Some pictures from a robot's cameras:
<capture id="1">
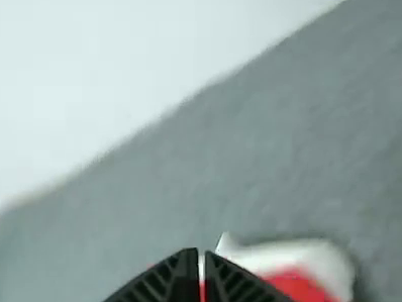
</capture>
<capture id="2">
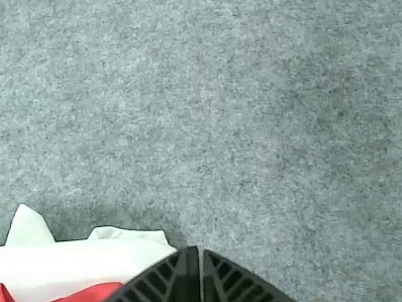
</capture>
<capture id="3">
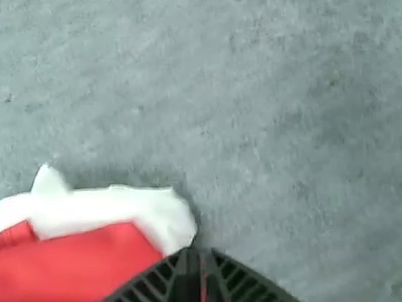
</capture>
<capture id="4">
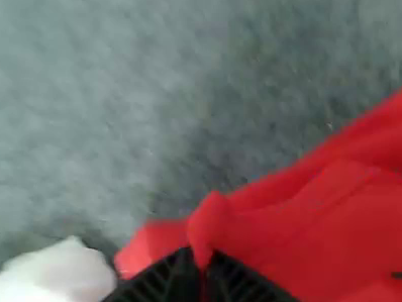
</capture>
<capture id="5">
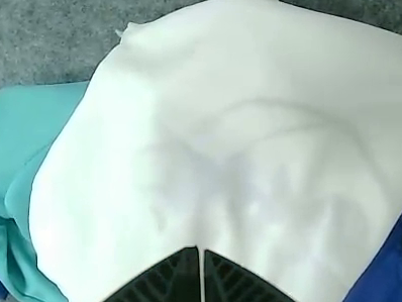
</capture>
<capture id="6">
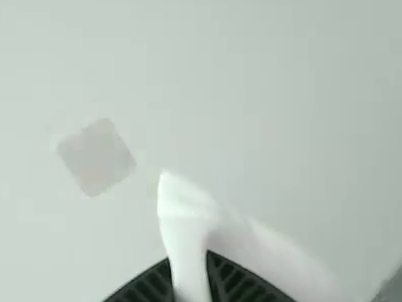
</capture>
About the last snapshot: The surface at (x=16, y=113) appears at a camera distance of 481 millimetres.
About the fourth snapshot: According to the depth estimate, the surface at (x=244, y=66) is 269 millimetres from the camera.
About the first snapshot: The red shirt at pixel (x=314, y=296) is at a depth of 297 millimetres.
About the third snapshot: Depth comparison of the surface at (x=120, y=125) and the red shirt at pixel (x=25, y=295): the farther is the surface at (x=120, y=125).
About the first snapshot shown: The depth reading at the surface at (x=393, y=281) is 335 millimetres.
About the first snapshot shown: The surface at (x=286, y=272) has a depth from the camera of 314 millimetres.
